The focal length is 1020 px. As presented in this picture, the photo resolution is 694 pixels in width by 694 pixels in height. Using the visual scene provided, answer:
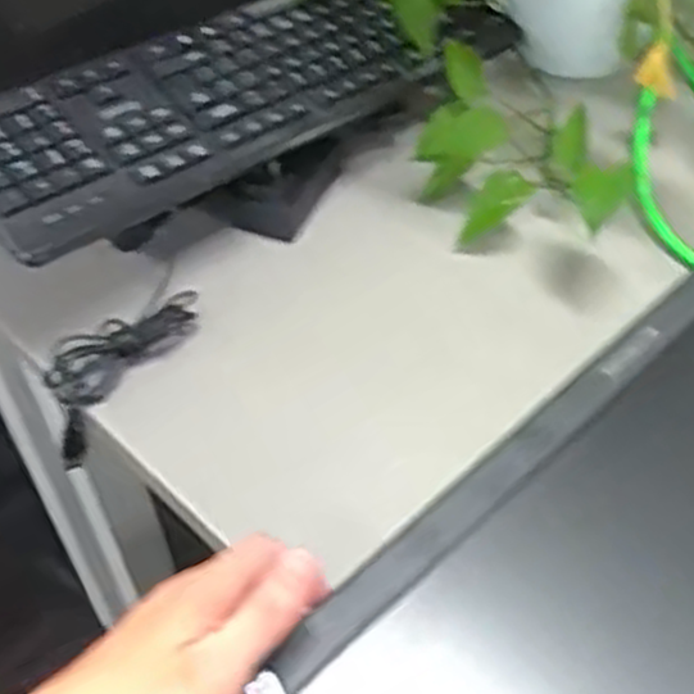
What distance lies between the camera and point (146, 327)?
0.631 m

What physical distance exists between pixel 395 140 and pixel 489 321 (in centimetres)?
18.4

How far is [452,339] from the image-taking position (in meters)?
0.679

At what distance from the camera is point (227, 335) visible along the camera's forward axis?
2.203ft

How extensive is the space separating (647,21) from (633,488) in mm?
390

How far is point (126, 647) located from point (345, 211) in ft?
1.226

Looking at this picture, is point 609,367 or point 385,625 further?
point 609,367

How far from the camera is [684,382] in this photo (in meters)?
0.555

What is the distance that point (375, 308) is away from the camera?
0.689 metres

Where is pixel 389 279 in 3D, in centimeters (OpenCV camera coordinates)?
(2.9, -4.8, 69.4)

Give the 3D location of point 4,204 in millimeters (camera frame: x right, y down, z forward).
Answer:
(-207, -87, 602)

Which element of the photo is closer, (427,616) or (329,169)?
(427,616)

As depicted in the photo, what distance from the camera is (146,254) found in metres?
0.709

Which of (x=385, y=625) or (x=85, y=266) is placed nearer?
(x=385, y=625)

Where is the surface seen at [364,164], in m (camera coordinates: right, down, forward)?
(0.013, -0.138, 0.754)

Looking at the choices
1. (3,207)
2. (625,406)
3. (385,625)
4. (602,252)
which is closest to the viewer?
(385,625)

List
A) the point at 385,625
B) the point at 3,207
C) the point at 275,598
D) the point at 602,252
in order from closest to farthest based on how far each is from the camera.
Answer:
the point at 275,598
the point at 385,625
the point at 3,207
the point at 602,252

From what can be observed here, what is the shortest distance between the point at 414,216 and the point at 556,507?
26.6 cm

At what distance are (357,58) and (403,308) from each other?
200mm

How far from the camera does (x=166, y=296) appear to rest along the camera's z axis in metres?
0.649

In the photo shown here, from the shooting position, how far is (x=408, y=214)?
712mm

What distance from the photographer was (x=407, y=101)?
749mm

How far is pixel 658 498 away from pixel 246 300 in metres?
0.296
